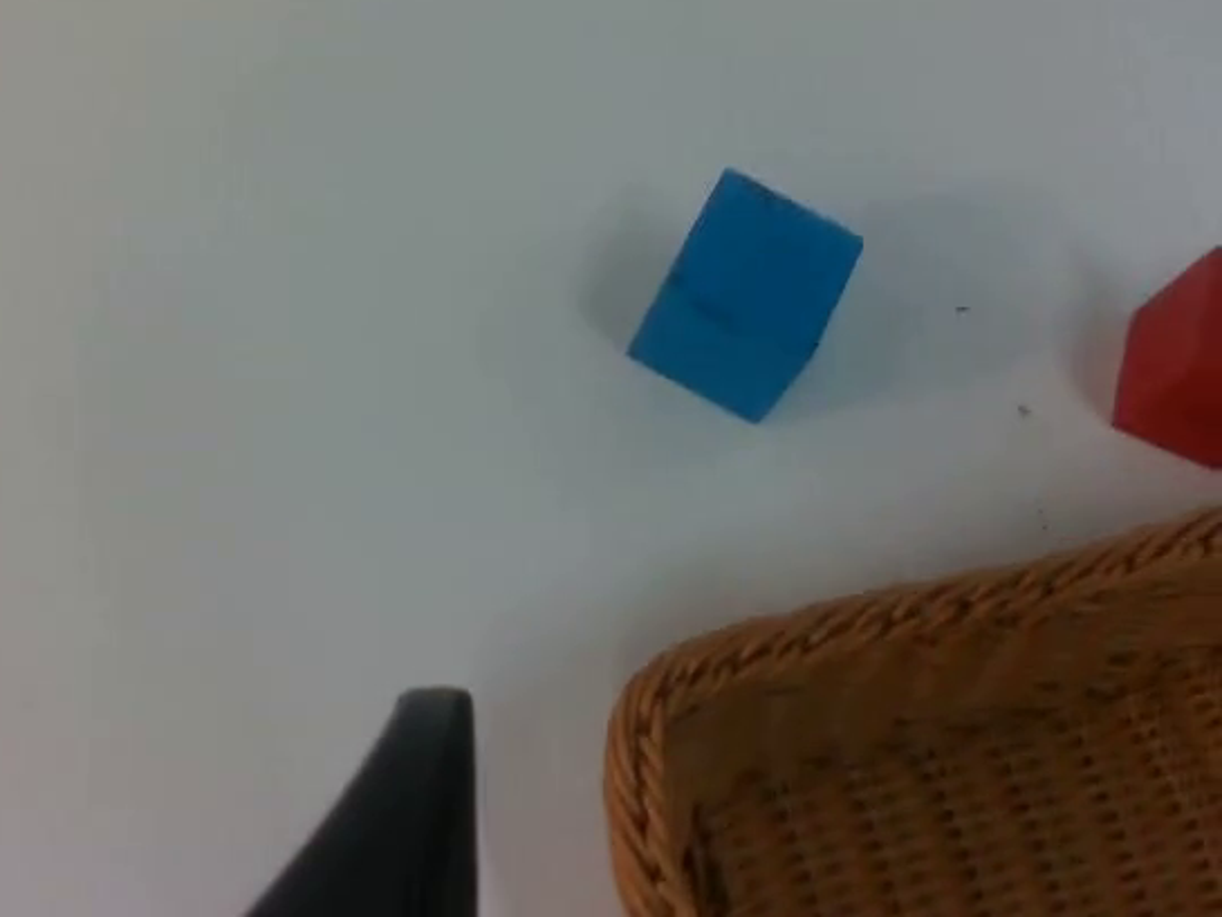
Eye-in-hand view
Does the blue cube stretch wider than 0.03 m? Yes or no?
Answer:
Yes
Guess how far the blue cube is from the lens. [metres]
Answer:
0.410
